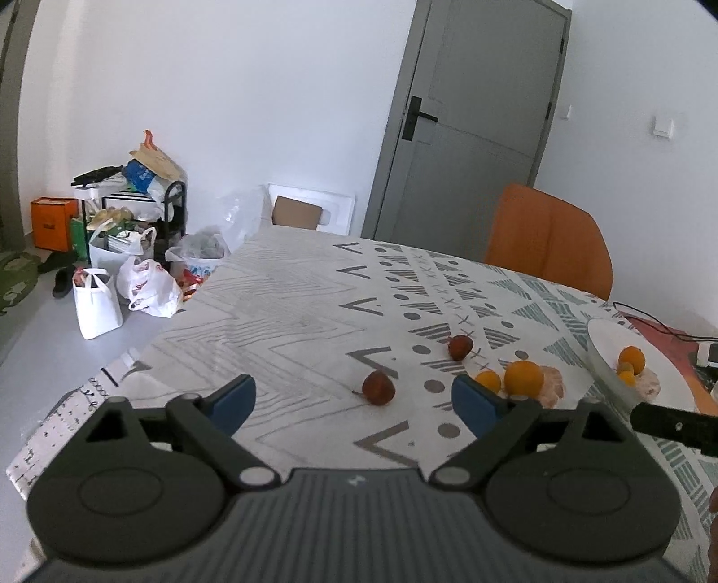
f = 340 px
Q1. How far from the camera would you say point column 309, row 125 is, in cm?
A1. approximately 148.8 centimeters

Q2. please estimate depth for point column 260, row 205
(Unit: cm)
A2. approximately 151.0 centimeters

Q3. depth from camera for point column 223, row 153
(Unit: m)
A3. approximately 1.525 meters

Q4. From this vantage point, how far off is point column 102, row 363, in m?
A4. approximately 1.014 meters

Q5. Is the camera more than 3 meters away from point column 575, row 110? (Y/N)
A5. N

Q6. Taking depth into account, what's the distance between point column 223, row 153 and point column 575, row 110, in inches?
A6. approximately 73.0 inches

